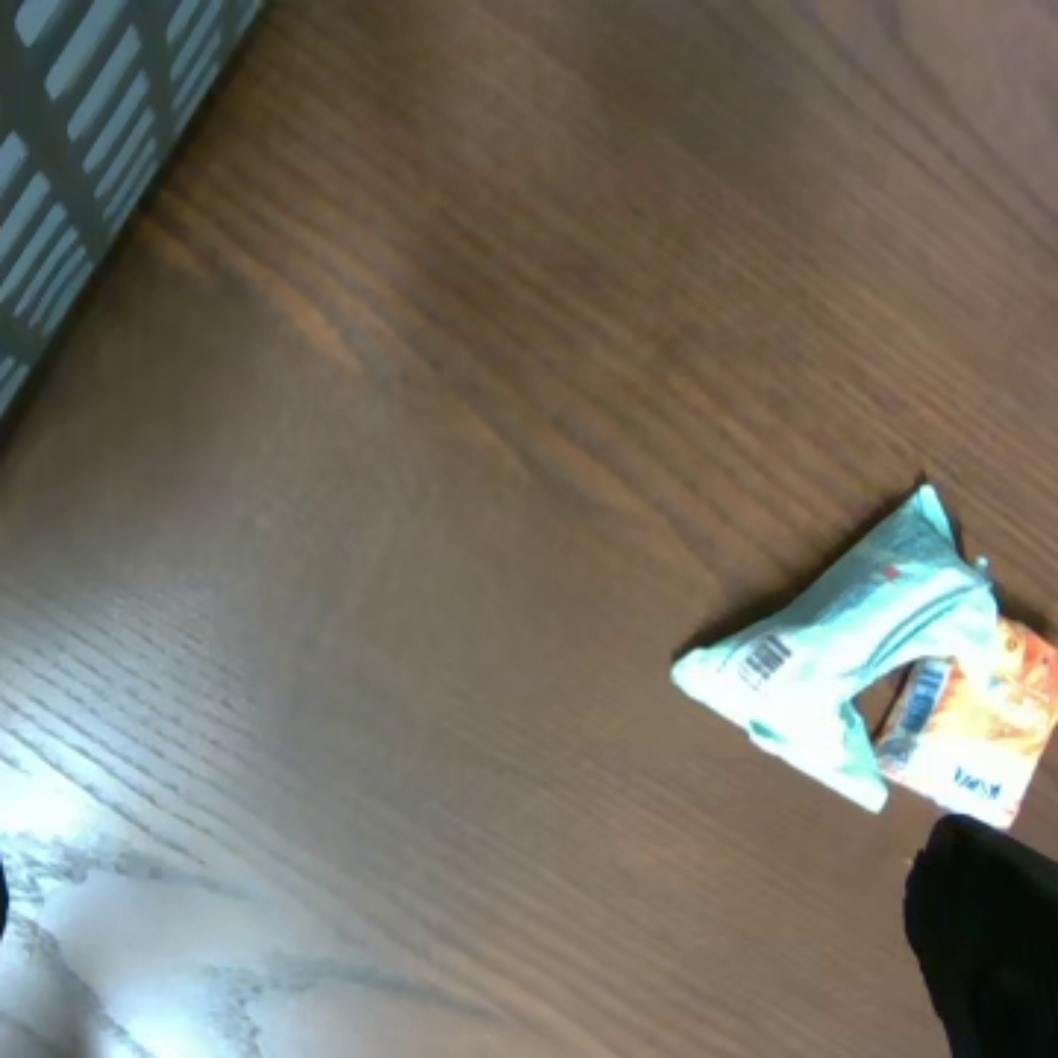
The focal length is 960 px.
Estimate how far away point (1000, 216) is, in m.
0.391
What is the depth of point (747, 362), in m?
0.374
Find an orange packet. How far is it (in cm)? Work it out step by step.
Pixel: (968, 724)
Endpoints: (934, 801), (1021, 627)
Apparent size = √((1021 - 934)² + (801 - 627)²) = 195 px
Real size ≈ 7.3 cm
Depth = focal length · real size / apparent size = 960 · 7.3 / 195 = 35.9 cm
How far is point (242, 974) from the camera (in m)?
0.346
